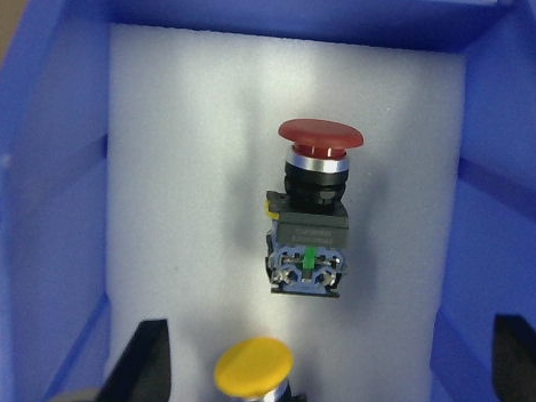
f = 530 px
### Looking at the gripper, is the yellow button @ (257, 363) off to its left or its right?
Going by the photo, left.

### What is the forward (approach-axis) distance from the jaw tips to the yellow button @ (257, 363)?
Roughly 9.1 cm.

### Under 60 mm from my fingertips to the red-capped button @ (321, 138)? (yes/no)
No

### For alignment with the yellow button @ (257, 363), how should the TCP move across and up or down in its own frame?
It's 2.7 cm to the left and 6.2 cm down.

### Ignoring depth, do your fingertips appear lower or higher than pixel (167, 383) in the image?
The fingertips are higher in the image.

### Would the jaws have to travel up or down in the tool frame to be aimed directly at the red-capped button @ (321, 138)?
Shift up.

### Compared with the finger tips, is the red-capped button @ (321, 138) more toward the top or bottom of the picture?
The red-capped button @ (321, 138) is nearer the top of the picture than the finger tips.

